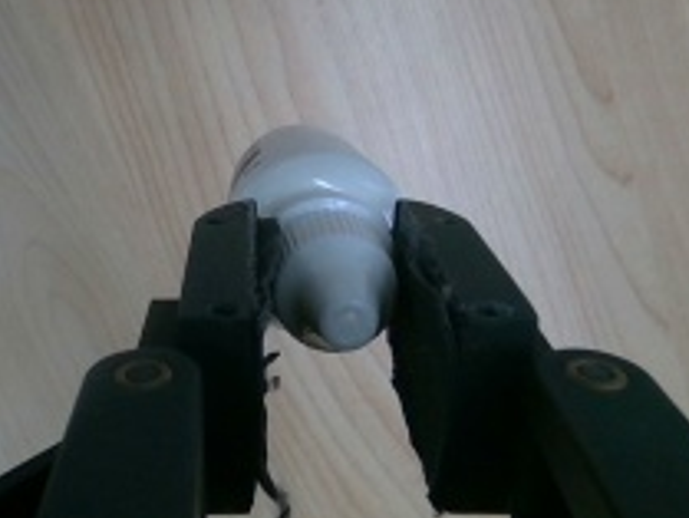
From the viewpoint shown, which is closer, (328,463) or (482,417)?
(482,417)

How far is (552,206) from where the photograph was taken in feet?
0.945

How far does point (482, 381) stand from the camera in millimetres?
80

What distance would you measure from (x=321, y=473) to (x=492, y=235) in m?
0.120

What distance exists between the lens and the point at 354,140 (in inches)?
10.53

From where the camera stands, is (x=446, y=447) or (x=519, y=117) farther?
(x=519, y=117)

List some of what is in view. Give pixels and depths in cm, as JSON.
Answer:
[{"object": "small white plastic bottle", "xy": [318, 229], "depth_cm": 10.4}]

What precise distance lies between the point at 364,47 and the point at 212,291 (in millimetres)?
196

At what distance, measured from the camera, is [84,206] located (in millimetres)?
257

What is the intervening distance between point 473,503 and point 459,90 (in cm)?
20.7

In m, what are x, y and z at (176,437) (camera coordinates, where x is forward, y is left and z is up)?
(0.063, 0.015, -0.016)

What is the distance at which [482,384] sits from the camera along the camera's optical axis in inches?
3.16

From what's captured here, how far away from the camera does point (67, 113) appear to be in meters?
0.247

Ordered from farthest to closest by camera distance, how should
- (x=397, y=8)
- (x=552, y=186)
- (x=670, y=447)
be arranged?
1. (x=552, y=186)
2. (x=397, y=8)
3. (x=670, y=447)

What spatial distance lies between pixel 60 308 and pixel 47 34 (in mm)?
101

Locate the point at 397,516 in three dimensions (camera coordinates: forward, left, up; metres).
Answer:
(0.314, -0.021, -0.109)

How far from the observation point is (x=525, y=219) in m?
0.288

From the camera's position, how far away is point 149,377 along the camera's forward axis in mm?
72
